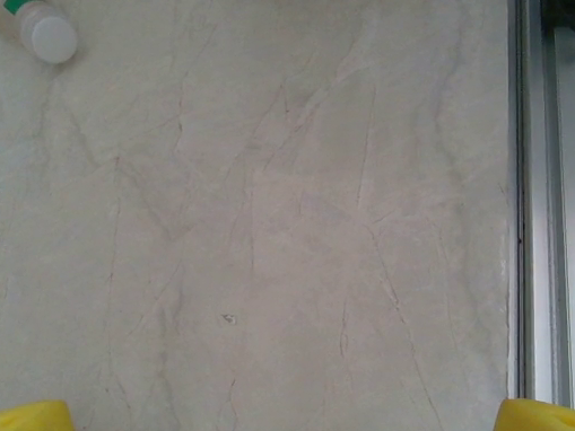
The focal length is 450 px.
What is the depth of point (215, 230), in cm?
30.3
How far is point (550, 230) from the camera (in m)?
0.27
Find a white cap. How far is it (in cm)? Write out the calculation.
Position in the image: (49, 35)
Endpoints: (29, 49), (63, 16)
Apparent size = √((63 − 29)² + (49 − 16)²) = 47 px
True size ≈ 3.8 cm
Distance from the camera = focal length × true size ÷ apparent size = 450 × 3.8 ÷ 47 = 36.4 cm
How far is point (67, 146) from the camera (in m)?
0.35
